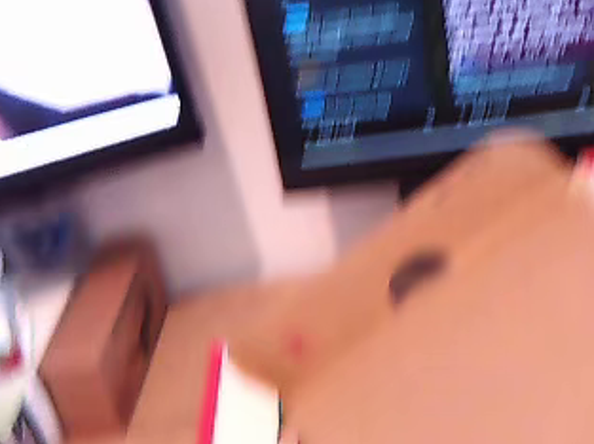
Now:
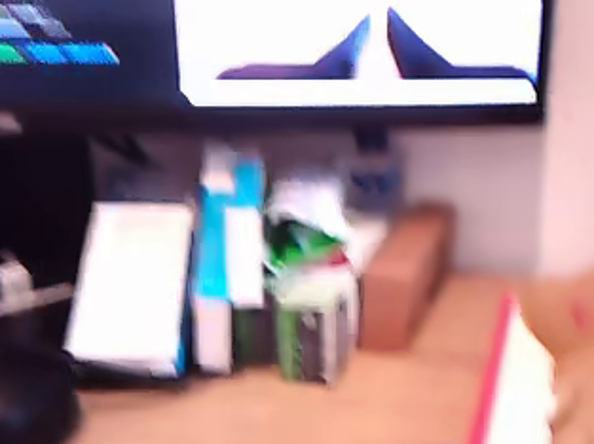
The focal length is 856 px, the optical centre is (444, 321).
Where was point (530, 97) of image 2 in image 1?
[171, 119]
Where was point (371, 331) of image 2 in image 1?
[74, 421]
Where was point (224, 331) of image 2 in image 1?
out of view
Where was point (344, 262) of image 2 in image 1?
[18, 361]
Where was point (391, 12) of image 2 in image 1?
out of view
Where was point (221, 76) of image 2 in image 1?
out of view
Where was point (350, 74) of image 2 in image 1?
out of view
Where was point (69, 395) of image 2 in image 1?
out of view
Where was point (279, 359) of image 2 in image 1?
out of view
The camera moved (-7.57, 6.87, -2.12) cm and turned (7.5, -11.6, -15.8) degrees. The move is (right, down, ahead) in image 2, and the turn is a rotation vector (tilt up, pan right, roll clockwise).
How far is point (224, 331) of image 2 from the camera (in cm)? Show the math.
Match in image 1: out of view, so can't triangulate
Depth by eye ≈ 46.4 cm
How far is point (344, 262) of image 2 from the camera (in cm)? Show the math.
Match in image 1: (18, 361)
Lens distortion: small
Corrected for the turn = (18, 361) rotated by (-7.5, 11.6, 15.8) degrees = (203, 379)
Disparity in x = 203 - 344 = -141 px
Pixels from centre = 203 - 444 = -241 px
Depth = (focal length × move right - pixels from centre × move ahead) / disparity = (856 × (-7.57) - (-241) × (-2.12)) / (-141) = (-6479.92 - 510.92) / (-141) = -6990.84 / (-141) = 49.6 cm
